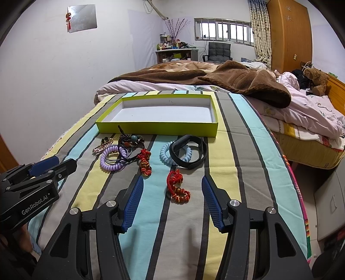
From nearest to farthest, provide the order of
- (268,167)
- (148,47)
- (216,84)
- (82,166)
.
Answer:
(268,167)
(82,166)
(216,84)
(148,47)

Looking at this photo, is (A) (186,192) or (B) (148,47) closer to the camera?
(A) (186,192)

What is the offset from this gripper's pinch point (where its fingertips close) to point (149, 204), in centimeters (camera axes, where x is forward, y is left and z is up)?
(3.0, 3.0, -4.2)

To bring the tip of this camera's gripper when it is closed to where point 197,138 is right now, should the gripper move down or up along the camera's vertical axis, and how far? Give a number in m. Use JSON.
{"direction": "up", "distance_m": 0.049}

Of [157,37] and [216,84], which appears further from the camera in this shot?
[157,37]

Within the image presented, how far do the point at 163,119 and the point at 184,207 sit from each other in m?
0.22

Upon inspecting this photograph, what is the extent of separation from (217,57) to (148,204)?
2.67m

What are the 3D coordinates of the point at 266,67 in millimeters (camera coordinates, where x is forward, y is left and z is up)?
(1589, -1670, 1363)

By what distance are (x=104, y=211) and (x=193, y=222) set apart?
4.33 inches

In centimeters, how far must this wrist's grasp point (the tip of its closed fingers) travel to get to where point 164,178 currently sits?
6.5

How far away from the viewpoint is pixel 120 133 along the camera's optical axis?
0.952 ft

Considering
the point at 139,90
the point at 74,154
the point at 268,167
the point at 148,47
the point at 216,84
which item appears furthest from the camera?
the point at 148,47

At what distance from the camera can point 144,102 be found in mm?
387

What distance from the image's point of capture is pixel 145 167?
0.645ft

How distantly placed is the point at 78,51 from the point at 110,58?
491 millimetres

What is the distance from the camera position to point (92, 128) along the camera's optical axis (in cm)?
32.5

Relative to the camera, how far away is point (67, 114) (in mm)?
1025

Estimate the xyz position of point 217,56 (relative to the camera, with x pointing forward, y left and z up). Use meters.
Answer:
(1.994, -0.859, 1.667)

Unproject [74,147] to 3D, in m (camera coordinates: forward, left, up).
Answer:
(0.266, 0.243, -0.006)

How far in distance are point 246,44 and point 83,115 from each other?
9.752 ft

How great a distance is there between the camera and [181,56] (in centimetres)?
222.4

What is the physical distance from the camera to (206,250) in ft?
0.35

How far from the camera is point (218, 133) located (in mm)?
263

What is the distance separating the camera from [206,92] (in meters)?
0.46

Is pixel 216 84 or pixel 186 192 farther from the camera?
pixel 216 84

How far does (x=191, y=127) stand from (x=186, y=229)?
177 mm

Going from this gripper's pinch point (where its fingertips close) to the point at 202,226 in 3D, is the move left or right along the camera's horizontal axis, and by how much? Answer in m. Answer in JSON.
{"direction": "right", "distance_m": 0.035}
